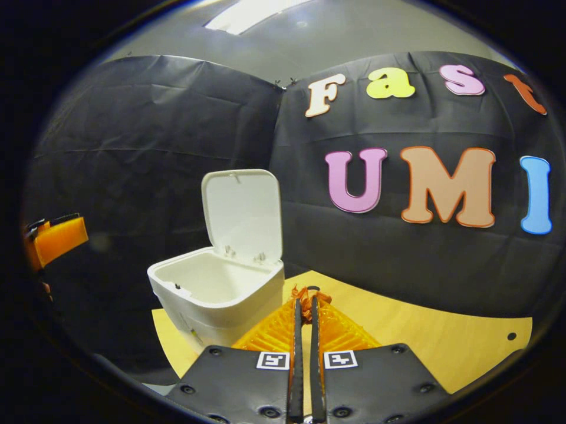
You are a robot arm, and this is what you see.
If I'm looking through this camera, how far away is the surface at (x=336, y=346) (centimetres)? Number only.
7.0

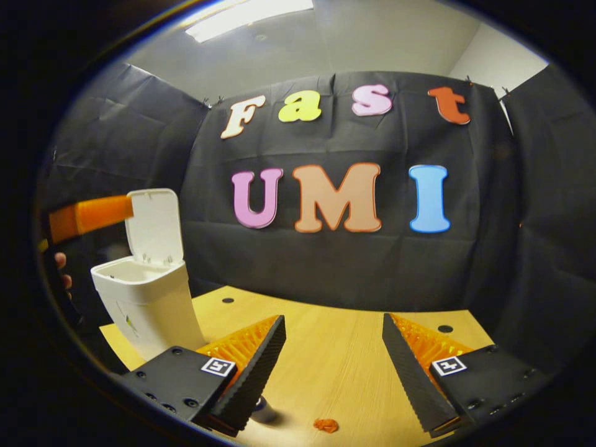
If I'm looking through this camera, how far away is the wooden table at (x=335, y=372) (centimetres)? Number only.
33.8

